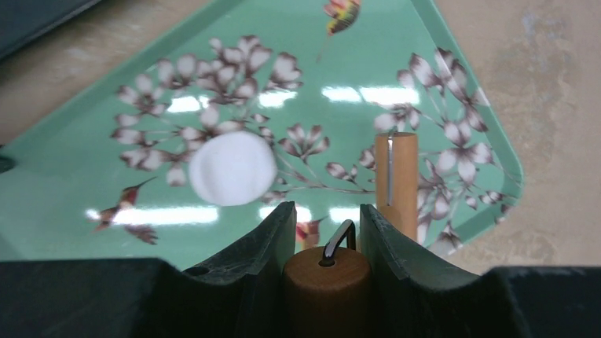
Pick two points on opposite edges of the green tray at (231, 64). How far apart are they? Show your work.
True span ~ 39.4 cm
Edges: (38, 123), (486, 101)
Apparent span = sqrt((486 - 38)**2 + (123 - 101)**2) = 449 px
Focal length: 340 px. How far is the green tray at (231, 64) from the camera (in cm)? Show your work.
Depth = focal length * true span / apparent span = 340 * 39.4 / 449 = 29.8 cm
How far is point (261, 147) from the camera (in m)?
0.308
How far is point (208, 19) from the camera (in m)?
0.285
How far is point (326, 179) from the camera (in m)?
0.322
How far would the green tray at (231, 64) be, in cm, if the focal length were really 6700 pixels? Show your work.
Depth = focal length * true span / apparent span = 6700 * 39.4 / 449 = 587.9 cm
